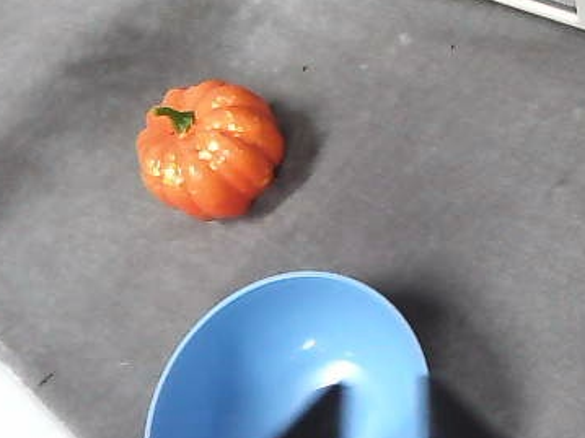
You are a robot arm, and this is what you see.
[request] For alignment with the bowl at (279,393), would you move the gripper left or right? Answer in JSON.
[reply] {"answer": "left"}
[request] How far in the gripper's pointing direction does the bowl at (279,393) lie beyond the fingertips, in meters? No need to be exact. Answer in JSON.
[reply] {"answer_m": 0.22}
